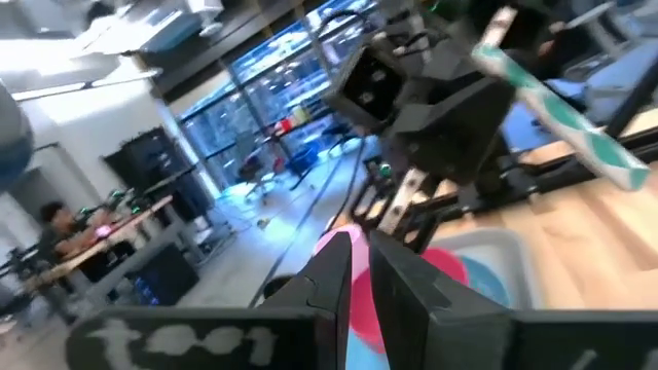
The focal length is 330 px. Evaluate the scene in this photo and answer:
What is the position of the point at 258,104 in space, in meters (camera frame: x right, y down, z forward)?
(-1.073, -1.236, 4.911)

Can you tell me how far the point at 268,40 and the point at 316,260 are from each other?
16.500 ft

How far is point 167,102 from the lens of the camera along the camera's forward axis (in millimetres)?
5198

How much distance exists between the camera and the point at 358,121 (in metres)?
0.252

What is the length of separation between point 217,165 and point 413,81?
17.873 ft

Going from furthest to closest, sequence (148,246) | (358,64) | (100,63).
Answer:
(100,63)
(148,246)
(358,64)

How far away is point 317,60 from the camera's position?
4.513 meters

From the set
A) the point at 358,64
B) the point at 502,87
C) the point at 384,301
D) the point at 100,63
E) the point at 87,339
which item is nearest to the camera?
the point at 87,339

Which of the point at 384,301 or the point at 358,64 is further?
the point at 358,64

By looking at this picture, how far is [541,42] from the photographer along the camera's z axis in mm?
228

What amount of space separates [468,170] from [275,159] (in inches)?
194.90

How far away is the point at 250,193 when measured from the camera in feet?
17.242

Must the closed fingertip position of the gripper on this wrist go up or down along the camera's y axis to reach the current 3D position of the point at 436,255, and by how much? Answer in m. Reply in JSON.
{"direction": "down", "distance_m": 0.068}

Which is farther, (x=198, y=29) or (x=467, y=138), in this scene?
(x=198, y=29)

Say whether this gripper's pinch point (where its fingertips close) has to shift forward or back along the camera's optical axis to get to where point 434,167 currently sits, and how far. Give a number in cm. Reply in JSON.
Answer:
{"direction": "forward", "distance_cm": 9.6}

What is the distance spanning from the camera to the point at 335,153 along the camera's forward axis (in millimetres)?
4927

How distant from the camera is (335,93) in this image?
0.798 ft

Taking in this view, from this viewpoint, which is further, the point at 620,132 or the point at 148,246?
the point at 148,246

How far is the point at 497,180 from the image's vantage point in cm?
59.3

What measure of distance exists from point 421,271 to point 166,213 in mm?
4255

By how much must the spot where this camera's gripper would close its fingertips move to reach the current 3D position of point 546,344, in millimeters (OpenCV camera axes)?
(14, -2, -73)

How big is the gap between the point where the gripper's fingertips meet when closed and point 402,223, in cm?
12.4

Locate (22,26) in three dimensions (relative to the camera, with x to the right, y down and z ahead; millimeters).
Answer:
(-3164, -1656, 3382)

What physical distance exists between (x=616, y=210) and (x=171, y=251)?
3.861m

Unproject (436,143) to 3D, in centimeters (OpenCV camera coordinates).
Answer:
(6.3, -2.7, 20.0)

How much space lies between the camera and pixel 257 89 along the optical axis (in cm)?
484.2

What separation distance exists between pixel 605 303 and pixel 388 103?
333mm
